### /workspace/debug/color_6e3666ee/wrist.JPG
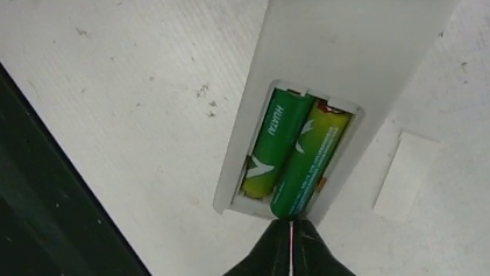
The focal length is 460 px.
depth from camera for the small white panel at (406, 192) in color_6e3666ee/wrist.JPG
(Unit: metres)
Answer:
The camera sees the small white panel at (406, 192) in color_6e3666ee/wrist.JPG at a depth of 0.310m.
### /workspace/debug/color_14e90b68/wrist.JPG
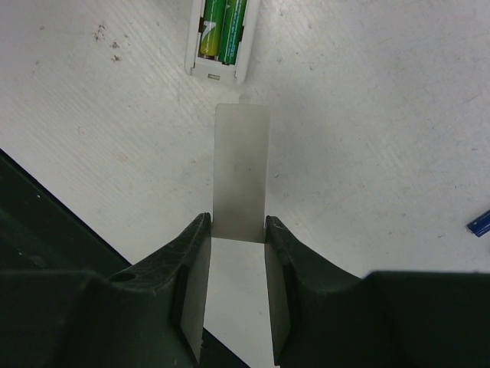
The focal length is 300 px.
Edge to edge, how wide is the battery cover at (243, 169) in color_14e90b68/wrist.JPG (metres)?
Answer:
The battery cover at (243, 169) in color_14e90b68/wrist.JPG measures 0.023m across.
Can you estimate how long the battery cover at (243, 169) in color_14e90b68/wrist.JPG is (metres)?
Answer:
Taking its longest dimension, the battery cover at (243, 169) in color_14e90b68/wrist.JPG measures about 0.062m.
